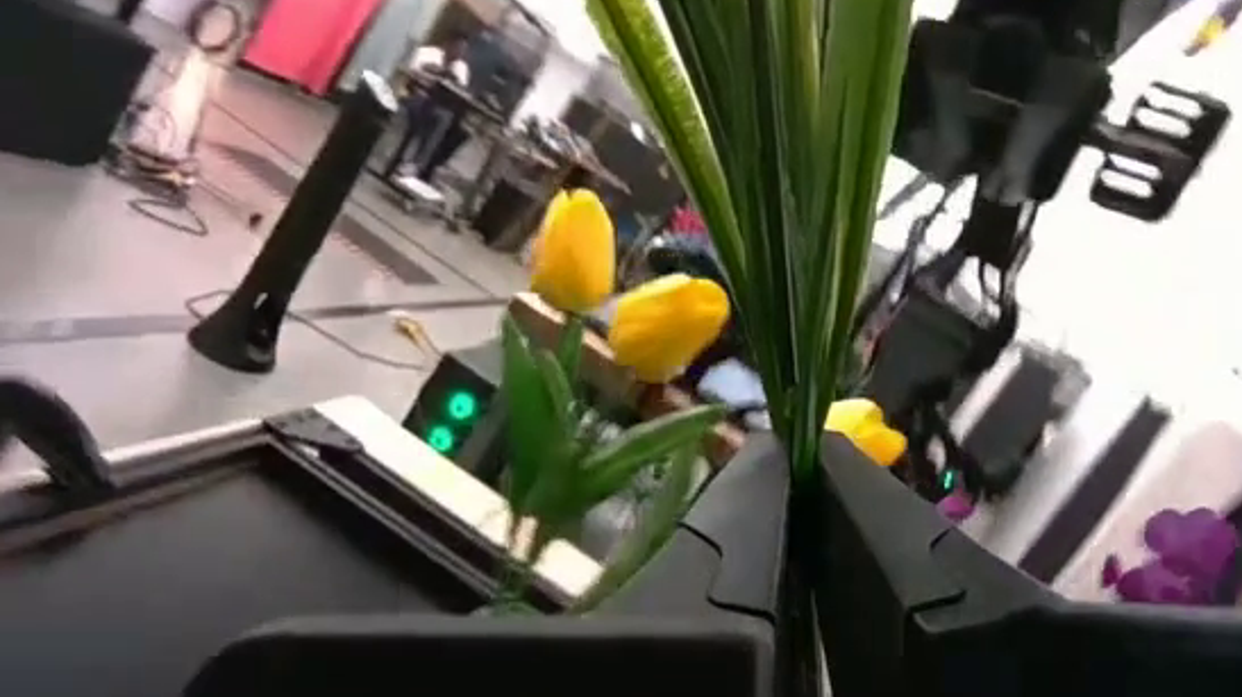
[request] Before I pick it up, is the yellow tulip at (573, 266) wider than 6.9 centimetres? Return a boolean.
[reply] False
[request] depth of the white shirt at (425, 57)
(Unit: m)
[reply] 5.257 metres.
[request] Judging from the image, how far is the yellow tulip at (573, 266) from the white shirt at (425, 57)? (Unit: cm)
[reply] 577.0 centimetres.
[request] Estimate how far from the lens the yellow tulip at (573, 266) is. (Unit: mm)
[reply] 298 millimetres.
